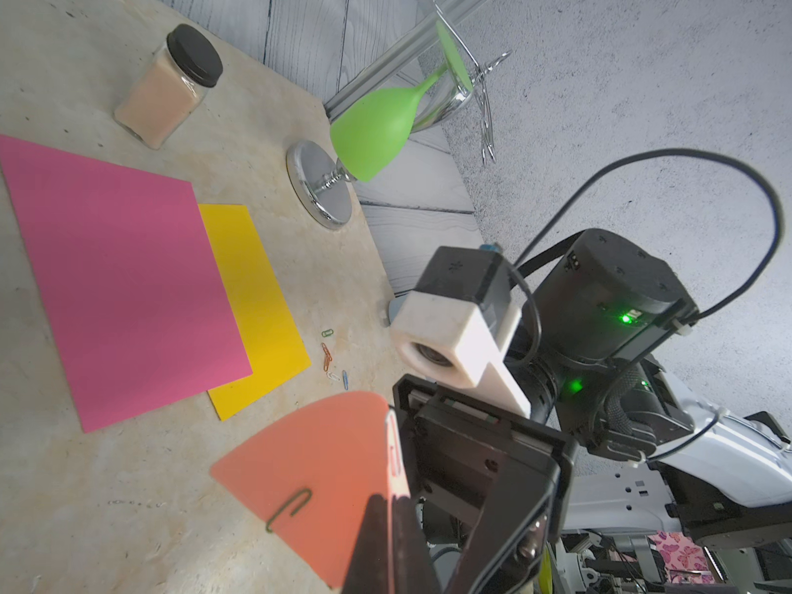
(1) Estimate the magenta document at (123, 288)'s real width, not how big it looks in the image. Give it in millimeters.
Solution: 147
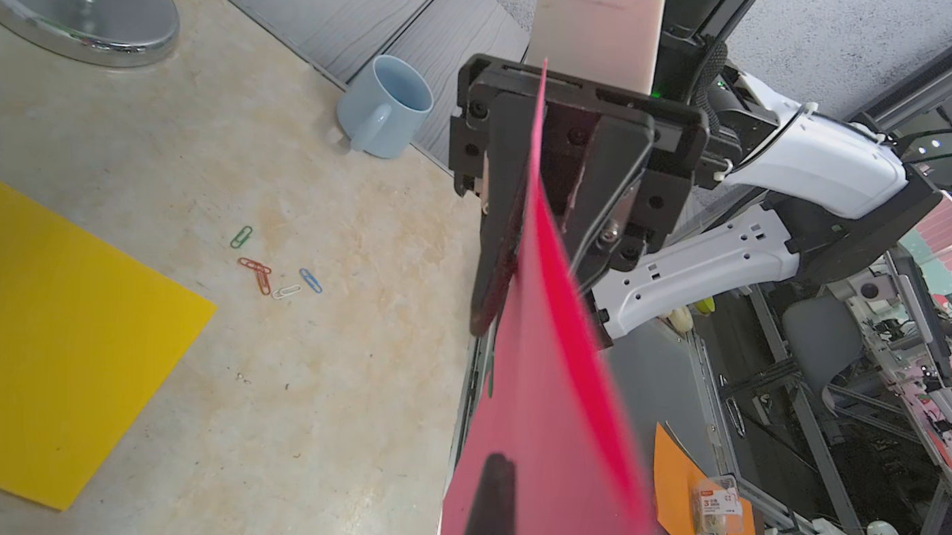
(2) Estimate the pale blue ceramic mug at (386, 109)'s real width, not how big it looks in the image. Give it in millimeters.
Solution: 97
